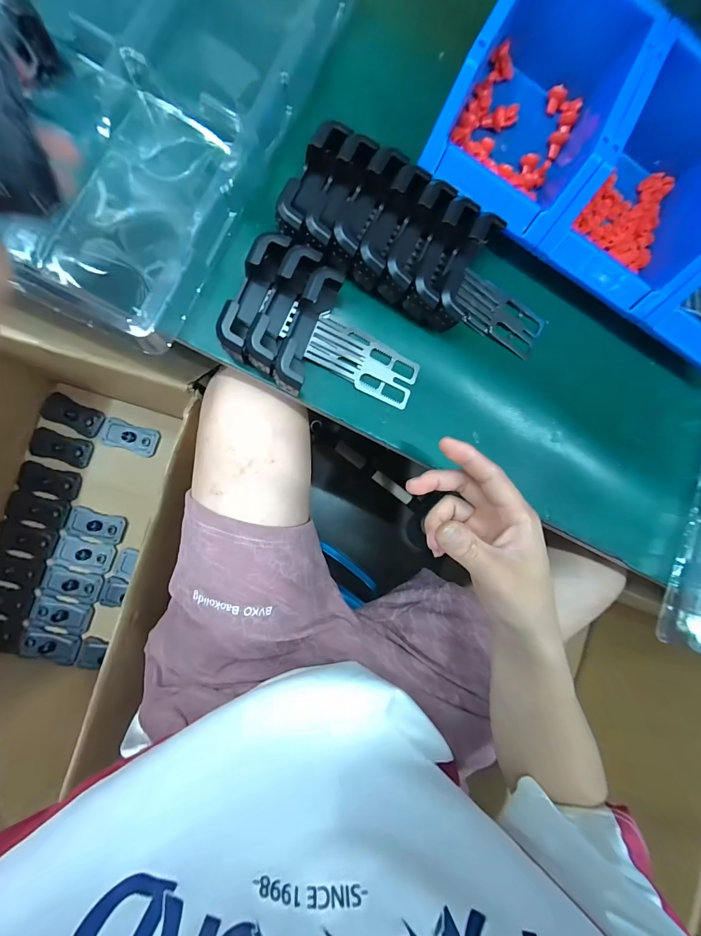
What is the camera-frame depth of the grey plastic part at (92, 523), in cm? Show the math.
Edge pixels: (66, 519), (125, 534)
Real size across the view ≈ 12.6 cm
Apparent size = sqrt((125 - 66)^2 + (534 - 519)^2) = 61 px
Focal length ≈ 350 px
Distance = focal length * real size / apparent size = 350 * 12.6 / 61 = 72.3 cm
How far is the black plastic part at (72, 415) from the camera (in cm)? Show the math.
Edge pixels: (44, 402), (101, 428)
Real size across the view ≈ 13.0 cm
Apparent size = sqrt((101 - 44)^2 + (428 - 402)^2) = 63 px
Distance = focal length * real size / apparent size = 350 * 13.0 / 63 = 72.2 cm
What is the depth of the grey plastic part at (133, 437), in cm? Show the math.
Edge pixels: (101, 428), (158, 446)
Real size across the view ≈ 12.5 cm
Apparent size = sqrt((158 - 101)^2 + (446 - 428)^2) = 60 px
Distance = focal length * real size / apparent size = 350 * 12.5 / 60 = 72.9 cm
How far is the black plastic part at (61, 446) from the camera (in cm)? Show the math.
Edge pixels: (30, 439), (92, 456)
Real size across the view ≈ 13.2 cm
Apparent size = sqrt((92 - 30)^2 + (456 - 439)^2) = 64 px
Distance = focal length * real size / apparent size = 350 * 13.2 / 64 = 72.2 cm
